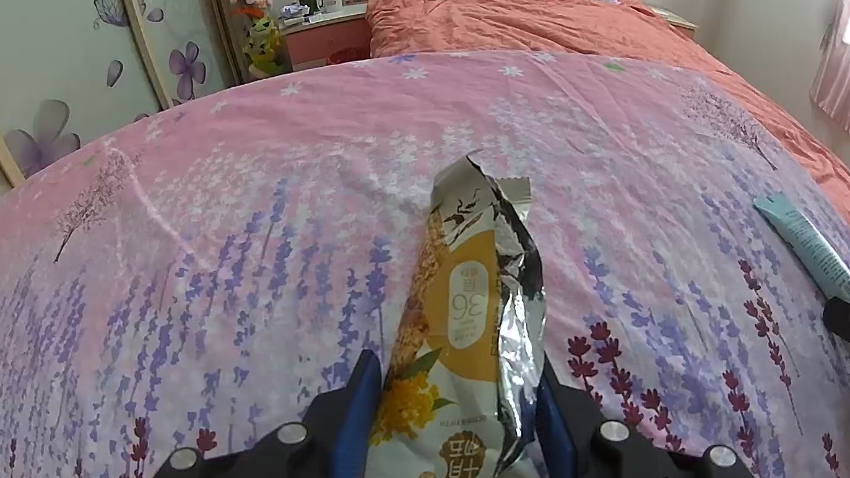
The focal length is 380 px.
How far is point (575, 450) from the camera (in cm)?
6.9
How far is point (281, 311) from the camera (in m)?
0.14
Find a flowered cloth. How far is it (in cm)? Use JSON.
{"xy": [202, 271], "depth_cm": 15.6}
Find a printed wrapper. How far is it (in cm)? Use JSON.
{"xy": [449, 472], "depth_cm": 8.2}
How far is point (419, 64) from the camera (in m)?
0.29
